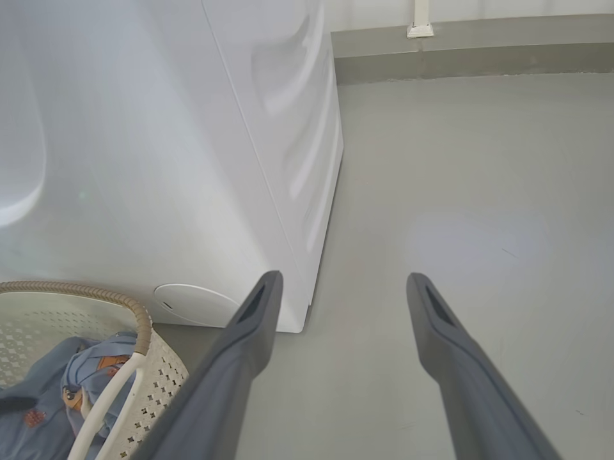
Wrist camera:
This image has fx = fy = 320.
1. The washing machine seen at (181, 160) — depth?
~19.6 centimeters
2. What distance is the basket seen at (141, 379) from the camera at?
~27.8 centimeters
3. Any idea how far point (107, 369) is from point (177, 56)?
~28.8 centimeters
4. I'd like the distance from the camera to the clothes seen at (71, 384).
~29.9 centimeters
